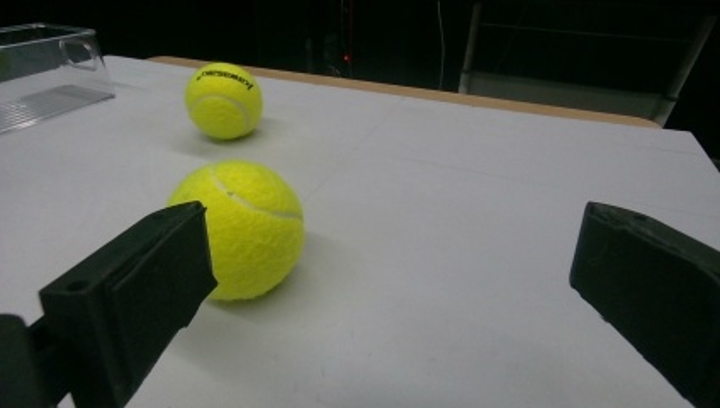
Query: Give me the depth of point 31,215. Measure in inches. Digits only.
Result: 10
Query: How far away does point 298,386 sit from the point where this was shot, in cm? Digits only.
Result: 15
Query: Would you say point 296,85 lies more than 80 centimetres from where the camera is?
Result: nope
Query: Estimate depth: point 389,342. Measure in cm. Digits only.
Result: 17
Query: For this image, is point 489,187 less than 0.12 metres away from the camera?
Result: nope
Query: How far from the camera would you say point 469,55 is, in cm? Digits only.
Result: 152
